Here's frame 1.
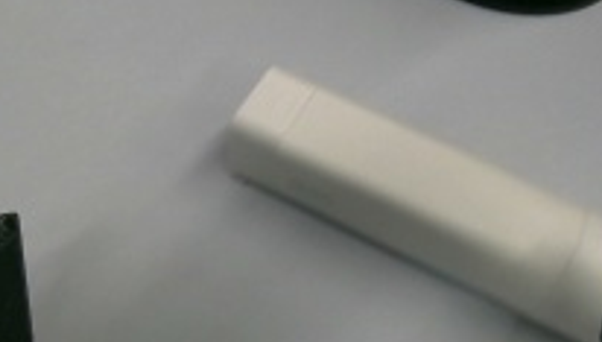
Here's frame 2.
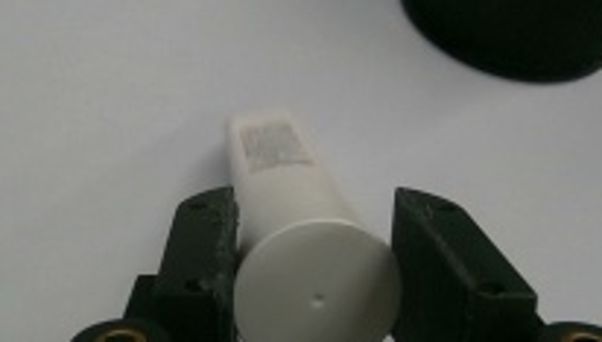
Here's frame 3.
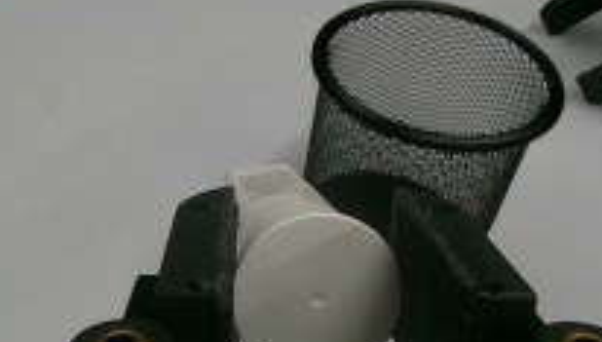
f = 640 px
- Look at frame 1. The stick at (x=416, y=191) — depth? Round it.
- About 13 cm.
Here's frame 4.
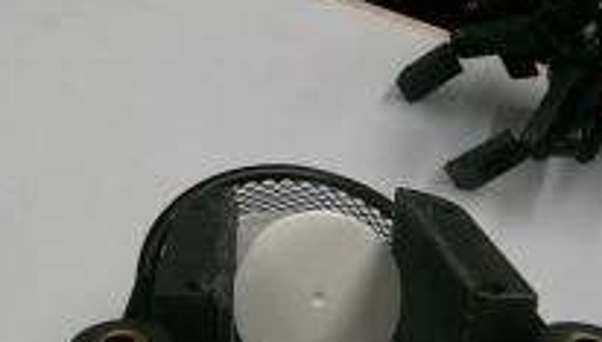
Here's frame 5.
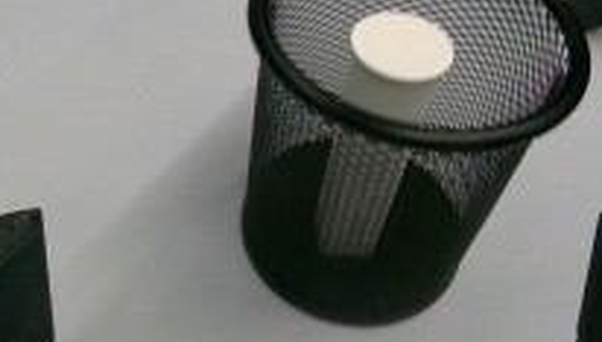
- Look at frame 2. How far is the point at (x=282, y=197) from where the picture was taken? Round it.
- It's 11 cm away.
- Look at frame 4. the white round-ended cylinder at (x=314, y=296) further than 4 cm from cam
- yep
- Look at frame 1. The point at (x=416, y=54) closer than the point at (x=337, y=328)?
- nope
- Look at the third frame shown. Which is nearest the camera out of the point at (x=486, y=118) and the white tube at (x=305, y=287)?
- The white tube at (x=305, y=287) is the nearer one.
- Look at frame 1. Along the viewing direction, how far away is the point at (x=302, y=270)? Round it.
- It's 14 cm away.
